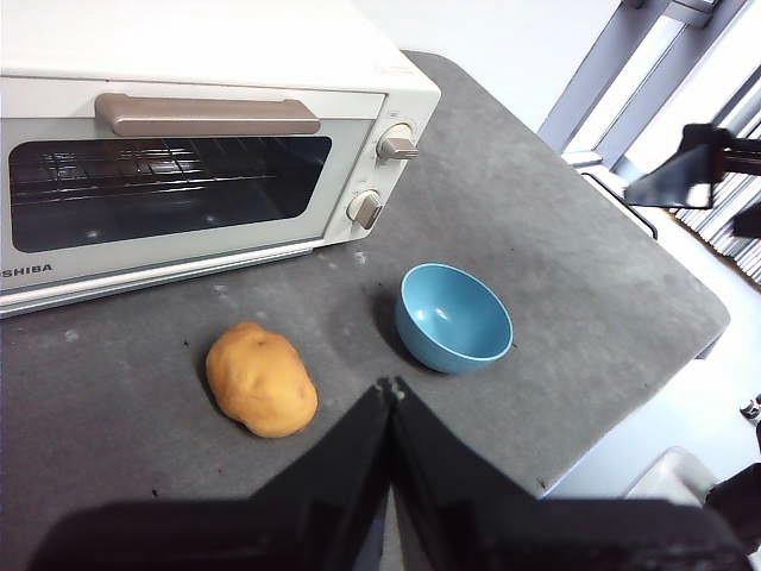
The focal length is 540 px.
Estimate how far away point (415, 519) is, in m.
0.090
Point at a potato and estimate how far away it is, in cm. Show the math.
Position in the image: (259, 378)
Endpoints: (232, 326), (285, 436)
Apparent size = √((285 - 232)² + (436 - 326)²) = 122 px
Real size ≈ 9.0 cm
Depth = focal length · real size / apparent size = 540 · 9.0 / 122 = 39.8 cm
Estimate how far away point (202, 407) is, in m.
0.404
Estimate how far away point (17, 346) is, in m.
0.379
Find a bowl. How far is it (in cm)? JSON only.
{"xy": [452, 317], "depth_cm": 56.9}
